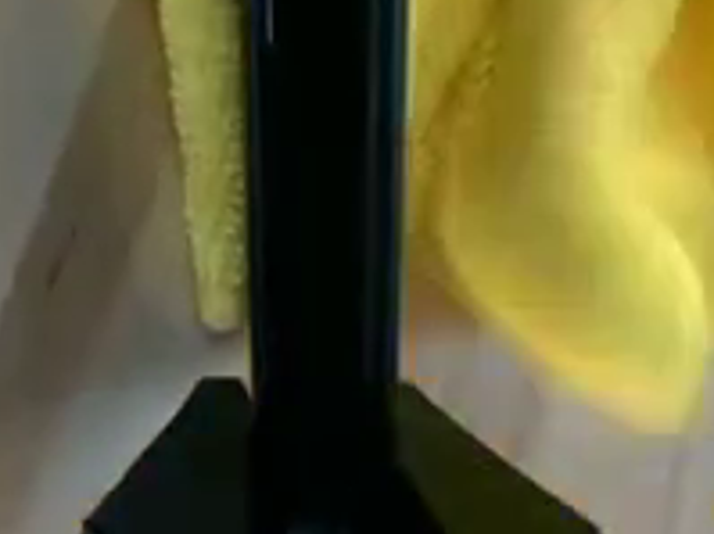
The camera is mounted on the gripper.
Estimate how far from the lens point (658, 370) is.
About 15.3 centimetres.

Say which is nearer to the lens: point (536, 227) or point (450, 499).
Point (450, 499).

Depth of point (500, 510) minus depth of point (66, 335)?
About -5.0 centimetres.

